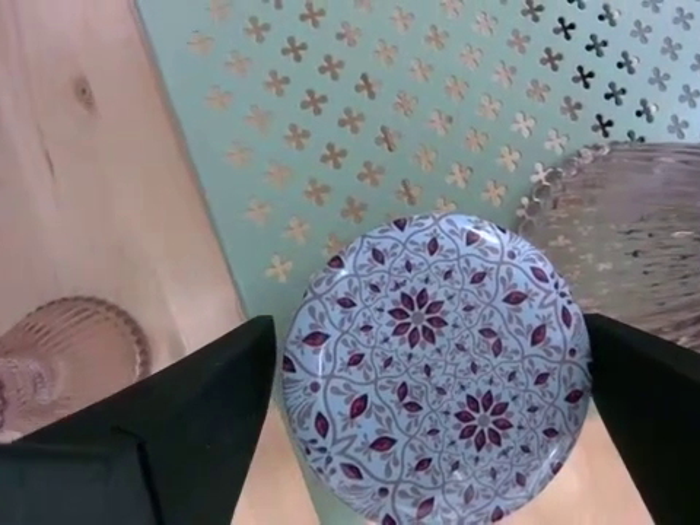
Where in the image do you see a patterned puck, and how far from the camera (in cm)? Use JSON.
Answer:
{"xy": [432, 369], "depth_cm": 8.7}

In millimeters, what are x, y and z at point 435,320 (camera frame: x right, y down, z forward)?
(16, 11, 88)

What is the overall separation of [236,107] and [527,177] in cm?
8.4

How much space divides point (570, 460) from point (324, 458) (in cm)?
28.9

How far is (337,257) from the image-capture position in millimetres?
92

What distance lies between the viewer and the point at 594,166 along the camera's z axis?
12.4 cm

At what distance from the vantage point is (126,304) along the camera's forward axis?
260mm

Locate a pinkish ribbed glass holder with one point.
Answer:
(659, 239)

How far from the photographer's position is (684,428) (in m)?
0.070

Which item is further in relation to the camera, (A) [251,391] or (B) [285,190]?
(B) [285,190]

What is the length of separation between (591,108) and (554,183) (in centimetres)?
3.0

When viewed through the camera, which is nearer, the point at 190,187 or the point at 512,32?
the point at 512,32

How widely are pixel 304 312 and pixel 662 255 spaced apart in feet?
0.272

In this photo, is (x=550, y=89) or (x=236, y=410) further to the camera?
(x=550, y=89)

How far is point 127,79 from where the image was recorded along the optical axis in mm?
267

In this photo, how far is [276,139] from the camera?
0.435 feet

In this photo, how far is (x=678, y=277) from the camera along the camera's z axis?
10.1 centimetres

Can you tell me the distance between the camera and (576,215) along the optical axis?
0.120 m

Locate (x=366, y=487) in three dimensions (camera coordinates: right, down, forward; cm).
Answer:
(0.3, 4.1, 8.6)
